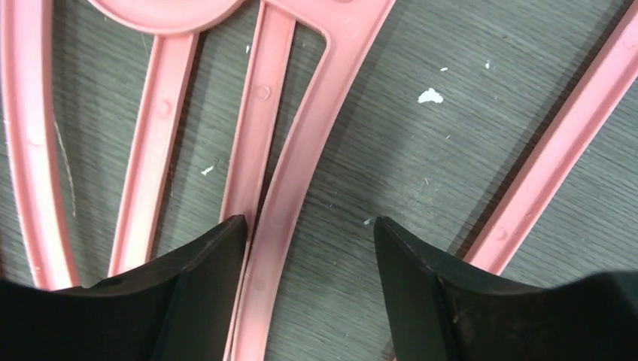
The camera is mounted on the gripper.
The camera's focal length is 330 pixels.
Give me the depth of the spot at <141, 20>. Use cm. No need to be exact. 14
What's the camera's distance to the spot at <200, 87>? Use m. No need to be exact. 0.15
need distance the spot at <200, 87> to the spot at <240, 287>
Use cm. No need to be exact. 10
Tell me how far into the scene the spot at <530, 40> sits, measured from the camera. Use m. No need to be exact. 0.14
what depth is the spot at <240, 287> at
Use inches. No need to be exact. 6
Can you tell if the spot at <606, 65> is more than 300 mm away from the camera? no
